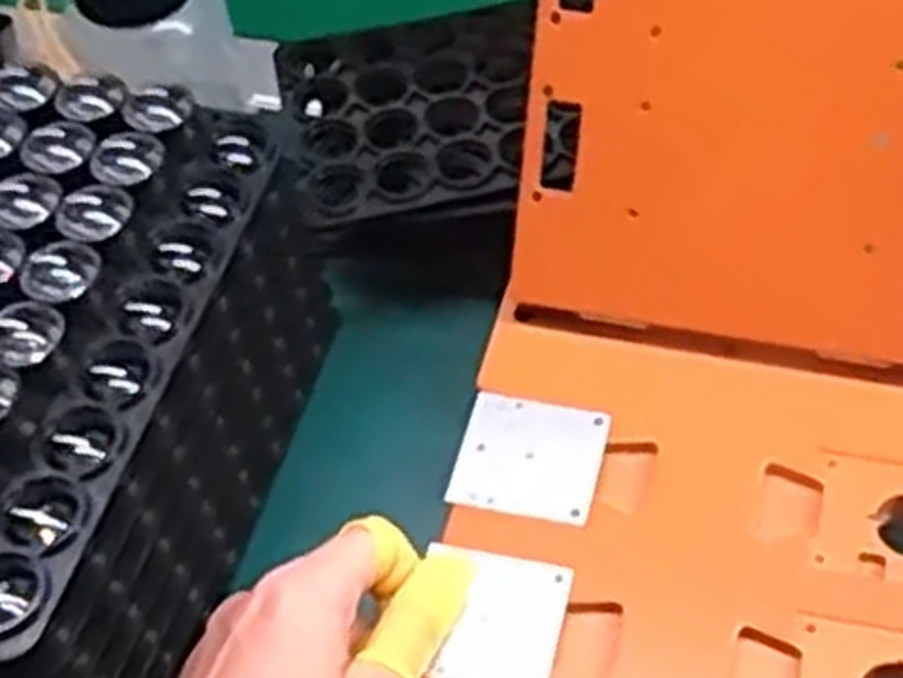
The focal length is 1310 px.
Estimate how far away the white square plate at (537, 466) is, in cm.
44.0
